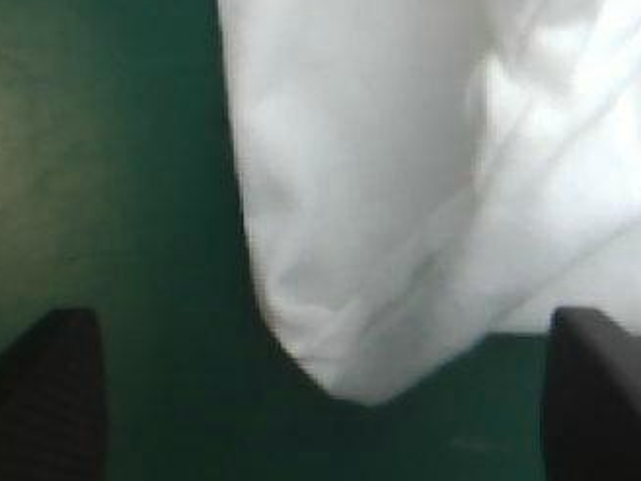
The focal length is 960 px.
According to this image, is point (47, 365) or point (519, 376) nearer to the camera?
point (47, 365)

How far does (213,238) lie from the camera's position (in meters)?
0.157

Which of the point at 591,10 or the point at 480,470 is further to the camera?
the point at 480,470

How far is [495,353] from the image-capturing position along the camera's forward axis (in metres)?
0.159

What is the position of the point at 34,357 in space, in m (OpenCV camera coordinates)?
(-0.030, 0.012, 0.103)

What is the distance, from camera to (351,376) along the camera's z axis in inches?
6.16

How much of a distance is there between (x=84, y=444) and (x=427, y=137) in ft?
0.223

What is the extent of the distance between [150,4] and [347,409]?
0.073 m

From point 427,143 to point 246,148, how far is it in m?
0.028

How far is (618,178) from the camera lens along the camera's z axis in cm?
13.0

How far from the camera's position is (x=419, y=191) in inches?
5.94

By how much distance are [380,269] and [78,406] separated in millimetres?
58

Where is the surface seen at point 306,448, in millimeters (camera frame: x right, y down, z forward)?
(-2, 34, 166)

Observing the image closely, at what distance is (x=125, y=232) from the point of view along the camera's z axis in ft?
0.517

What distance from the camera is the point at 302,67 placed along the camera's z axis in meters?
0.147

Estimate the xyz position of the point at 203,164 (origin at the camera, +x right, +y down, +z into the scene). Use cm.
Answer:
(-1.9, -1.2, 15.4)

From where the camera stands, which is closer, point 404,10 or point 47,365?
point 47,365

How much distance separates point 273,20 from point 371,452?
7.3cm

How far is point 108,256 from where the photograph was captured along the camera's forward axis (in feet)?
0.521

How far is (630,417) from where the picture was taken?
0.094 metres

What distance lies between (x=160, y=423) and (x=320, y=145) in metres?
0.055
